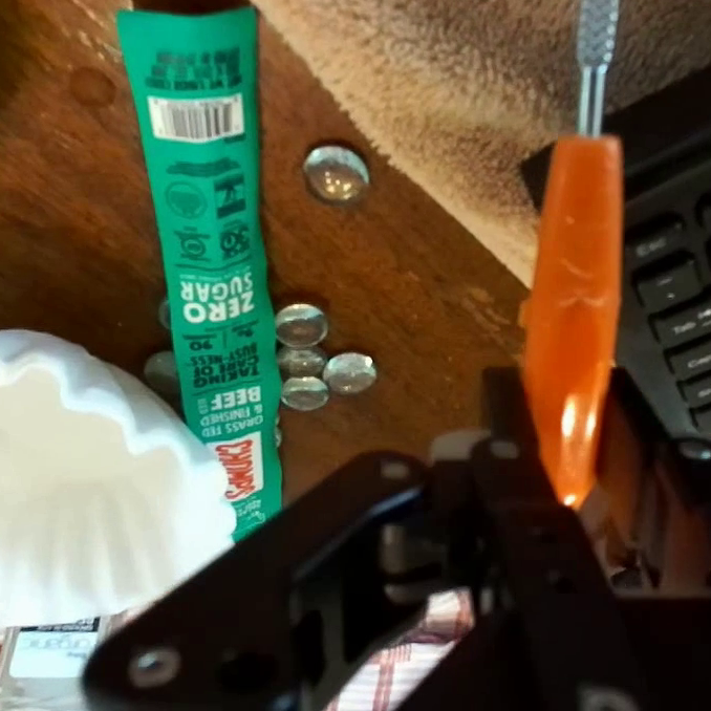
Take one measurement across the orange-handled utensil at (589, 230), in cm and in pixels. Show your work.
Real size ≈ 1.6 cm
Opposite edges: (539, 224), (622, 234)
Apparent size = √((622 − 539)² + (234 − 224)²) = 84 px
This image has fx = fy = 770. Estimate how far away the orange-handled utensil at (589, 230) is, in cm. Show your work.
Depth = focal length × real size ÷ apparent size = 770 × 1.6 ÷ 84 = 14.7 cm
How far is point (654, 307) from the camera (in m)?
0.197
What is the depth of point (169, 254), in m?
0.217
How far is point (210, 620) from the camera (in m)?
0.088
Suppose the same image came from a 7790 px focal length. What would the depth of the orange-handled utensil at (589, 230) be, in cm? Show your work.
Depth = focal length × real size ÷ apparent size = 7790 × 1.6 ÷ 84 = 148.4 cm
